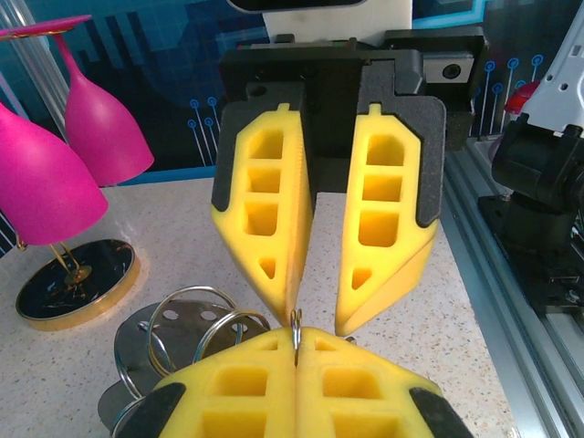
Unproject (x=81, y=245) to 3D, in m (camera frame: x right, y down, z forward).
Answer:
(-0.321, 0.042, 0.538)

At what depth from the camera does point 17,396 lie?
14.31 inches

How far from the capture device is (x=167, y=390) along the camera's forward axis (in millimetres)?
62

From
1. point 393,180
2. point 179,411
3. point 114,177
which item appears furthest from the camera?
point 114,177

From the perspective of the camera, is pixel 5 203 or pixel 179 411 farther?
pixel 5 203

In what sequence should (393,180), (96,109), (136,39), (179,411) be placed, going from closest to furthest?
(179,411)
(393,180)
(96,109)
(136,39)

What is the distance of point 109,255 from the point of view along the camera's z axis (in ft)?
1.659

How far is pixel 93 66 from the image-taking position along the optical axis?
2.202 ft

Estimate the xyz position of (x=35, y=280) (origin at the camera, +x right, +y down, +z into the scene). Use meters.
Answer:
(-0.356, 0.086, 0.487)

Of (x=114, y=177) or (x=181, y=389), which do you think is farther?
(x=114, y=177)

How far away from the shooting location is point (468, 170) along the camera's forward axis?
1.885ft

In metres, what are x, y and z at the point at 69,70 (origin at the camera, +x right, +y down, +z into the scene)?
(-0.236, -0.157, 0.373)

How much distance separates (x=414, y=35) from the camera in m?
0.120

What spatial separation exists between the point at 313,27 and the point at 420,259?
0.089 metres

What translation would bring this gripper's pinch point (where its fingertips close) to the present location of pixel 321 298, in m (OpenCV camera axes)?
(0.033, 0.057, 0.312)

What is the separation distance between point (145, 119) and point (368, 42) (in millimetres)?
696

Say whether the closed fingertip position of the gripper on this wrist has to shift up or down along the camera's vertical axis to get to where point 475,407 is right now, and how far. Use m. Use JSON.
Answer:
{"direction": "down", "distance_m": 0.119}

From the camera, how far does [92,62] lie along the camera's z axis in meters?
0.668

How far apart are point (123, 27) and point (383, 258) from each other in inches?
28.10

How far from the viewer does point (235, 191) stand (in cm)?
10.7

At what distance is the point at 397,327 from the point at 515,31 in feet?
1.707

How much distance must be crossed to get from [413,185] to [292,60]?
0.059m

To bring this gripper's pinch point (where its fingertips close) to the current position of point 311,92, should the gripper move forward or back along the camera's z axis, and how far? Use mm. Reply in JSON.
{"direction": "forward", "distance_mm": 34}

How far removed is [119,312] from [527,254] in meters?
0.490

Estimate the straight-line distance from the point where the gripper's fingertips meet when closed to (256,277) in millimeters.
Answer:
22

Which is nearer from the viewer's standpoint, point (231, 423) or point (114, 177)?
point (231, 423)

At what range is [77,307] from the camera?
16.86 inches
